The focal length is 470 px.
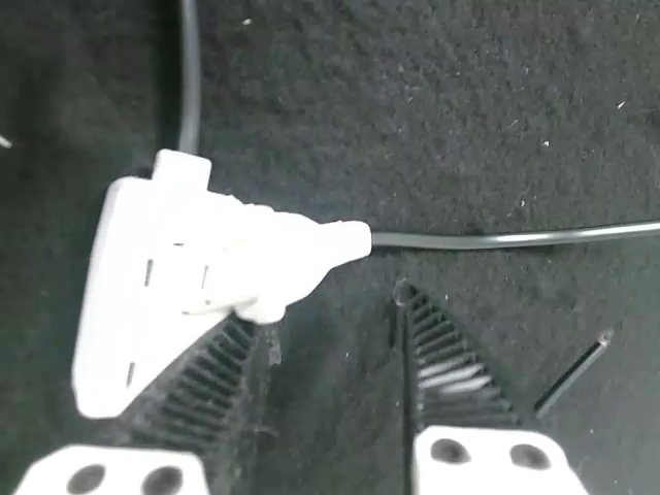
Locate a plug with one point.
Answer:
(309, 242)

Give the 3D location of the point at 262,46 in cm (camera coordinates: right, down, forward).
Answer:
(-1.5, -4.8, 11.7)

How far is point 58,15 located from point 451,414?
0.111 m

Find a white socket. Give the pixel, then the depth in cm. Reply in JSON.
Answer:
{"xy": [155, 278], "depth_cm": 10.2}

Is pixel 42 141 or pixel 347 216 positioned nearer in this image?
pixel 42 141

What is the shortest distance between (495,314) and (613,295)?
0.070m

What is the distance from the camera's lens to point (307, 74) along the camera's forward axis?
123 mm

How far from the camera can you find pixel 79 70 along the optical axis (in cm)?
10.0

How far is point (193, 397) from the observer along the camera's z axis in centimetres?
8.9

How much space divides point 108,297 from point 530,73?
0.479ft

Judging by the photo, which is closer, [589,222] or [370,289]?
[370,289]

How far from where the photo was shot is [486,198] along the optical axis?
0.527ft

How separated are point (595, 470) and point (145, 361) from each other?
0.225 meters

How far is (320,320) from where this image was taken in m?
0.140

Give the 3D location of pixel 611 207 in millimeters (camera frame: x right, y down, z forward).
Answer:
(117, -14, 193)

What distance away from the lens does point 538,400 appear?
19.6 centimetres

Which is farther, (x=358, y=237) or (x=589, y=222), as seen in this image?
(x=589, y=222)

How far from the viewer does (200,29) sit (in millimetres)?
110

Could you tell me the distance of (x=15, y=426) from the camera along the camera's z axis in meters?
0.106
